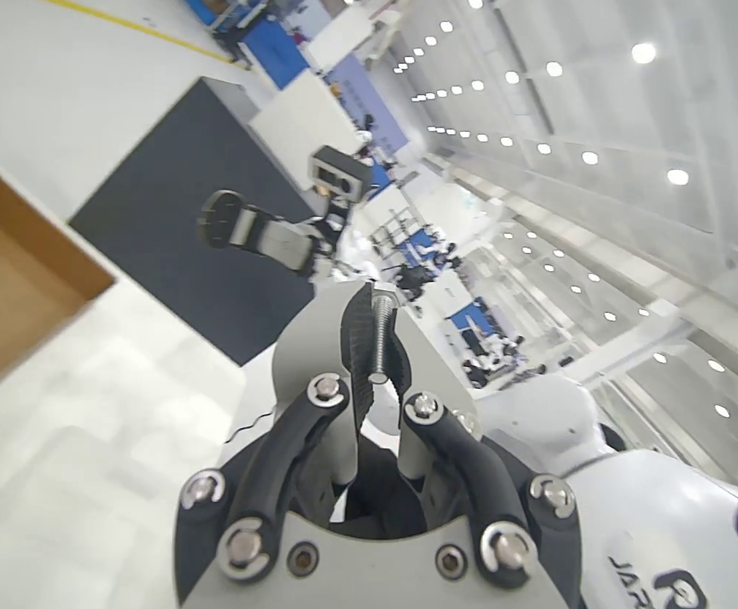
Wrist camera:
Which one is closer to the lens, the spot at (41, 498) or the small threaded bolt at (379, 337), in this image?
small threaded bolt at (379, 337)
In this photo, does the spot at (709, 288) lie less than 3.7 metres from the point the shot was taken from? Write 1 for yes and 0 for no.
0
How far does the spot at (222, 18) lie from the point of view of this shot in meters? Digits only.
5.32
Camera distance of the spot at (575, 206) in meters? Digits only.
6.35
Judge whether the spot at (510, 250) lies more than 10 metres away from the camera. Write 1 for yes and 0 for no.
0
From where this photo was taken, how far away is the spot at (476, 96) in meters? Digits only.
6.88
